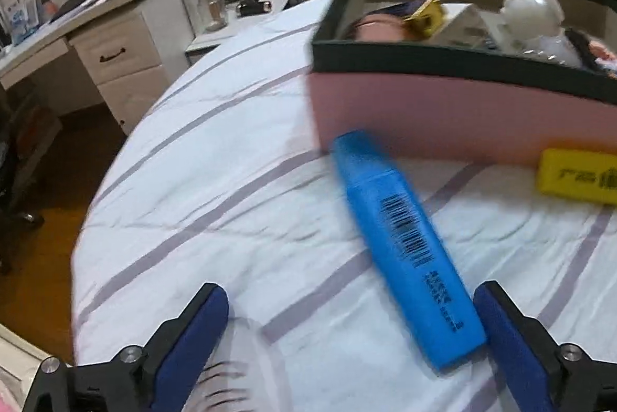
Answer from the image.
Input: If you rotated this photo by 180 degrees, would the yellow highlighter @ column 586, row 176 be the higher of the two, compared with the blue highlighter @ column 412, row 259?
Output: no
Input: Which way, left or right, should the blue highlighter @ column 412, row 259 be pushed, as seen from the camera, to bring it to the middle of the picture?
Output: left
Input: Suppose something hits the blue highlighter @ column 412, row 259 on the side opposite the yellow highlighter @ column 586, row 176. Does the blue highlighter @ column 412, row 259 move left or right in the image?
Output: right
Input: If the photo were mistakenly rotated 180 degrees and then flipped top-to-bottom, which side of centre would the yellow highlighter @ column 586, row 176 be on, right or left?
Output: left
